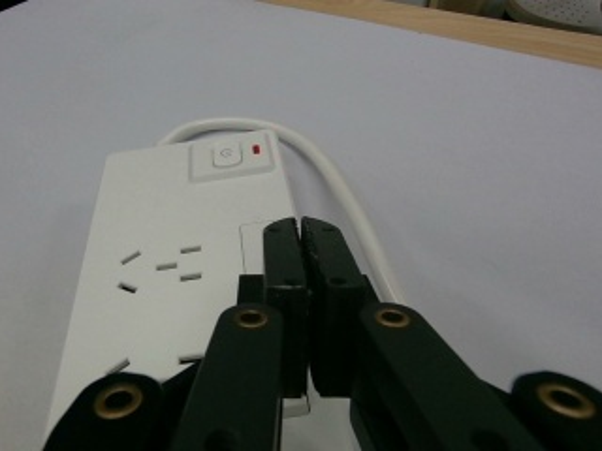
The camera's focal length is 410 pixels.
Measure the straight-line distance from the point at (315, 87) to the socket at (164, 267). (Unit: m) about 0.174 m
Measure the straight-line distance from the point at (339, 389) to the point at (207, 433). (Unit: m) about 0.036 m
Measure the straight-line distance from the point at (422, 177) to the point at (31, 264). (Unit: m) about 0.193 m
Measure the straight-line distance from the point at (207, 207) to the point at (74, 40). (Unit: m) about 0.293 m
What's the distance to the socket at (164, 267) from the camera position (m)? about 0.146 m
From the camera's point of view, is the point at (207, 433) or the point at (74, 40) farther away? the point at (74, 40)
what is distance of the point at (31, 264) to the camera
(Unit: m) about 0.180 m
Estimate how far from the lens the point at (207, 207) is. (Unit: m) about 0.166 m
